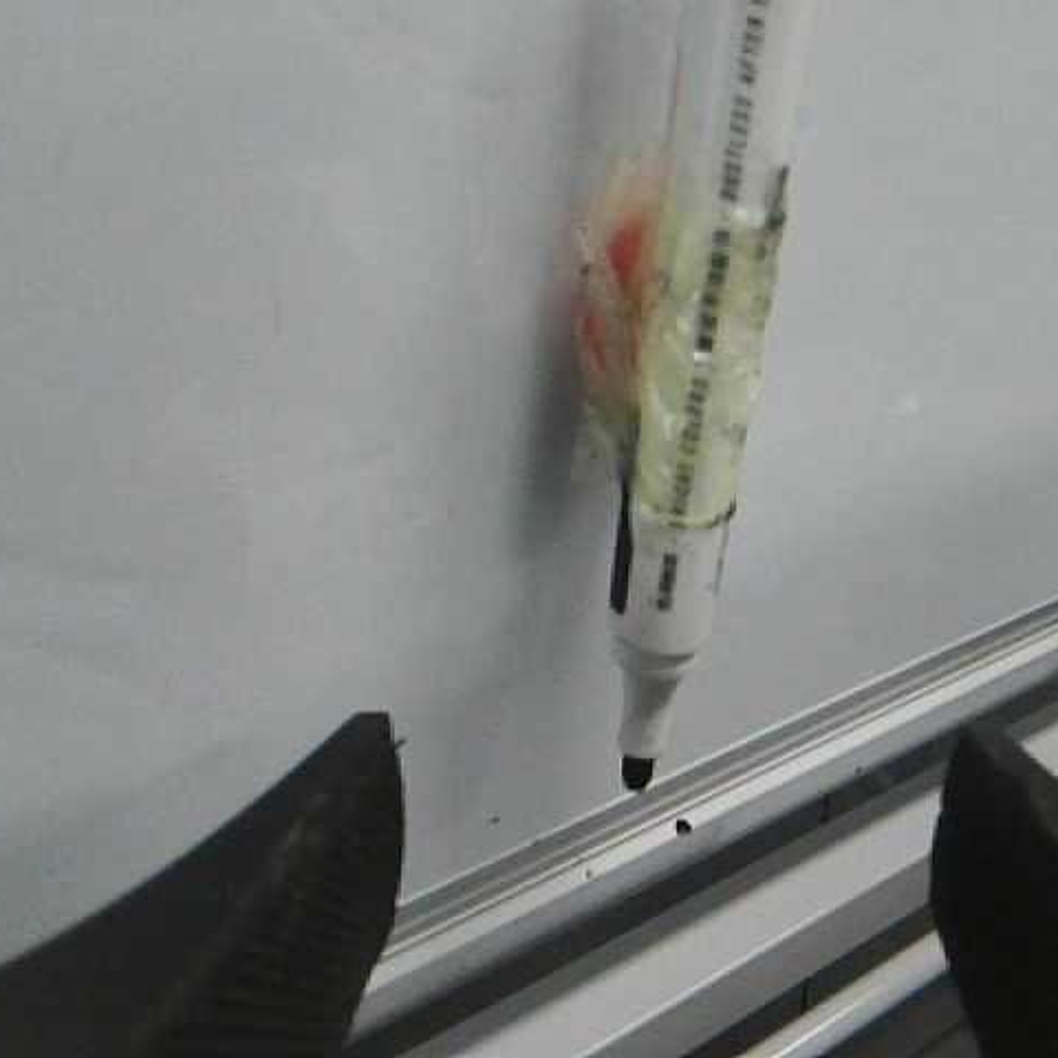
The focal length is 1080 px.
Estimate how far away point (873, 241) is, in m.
0.169
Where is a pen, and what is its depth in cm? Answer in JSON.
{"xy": [697, 378], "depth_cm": 13.2}
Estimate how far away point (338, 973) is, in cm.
9.2
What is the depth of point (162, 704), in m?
0.133
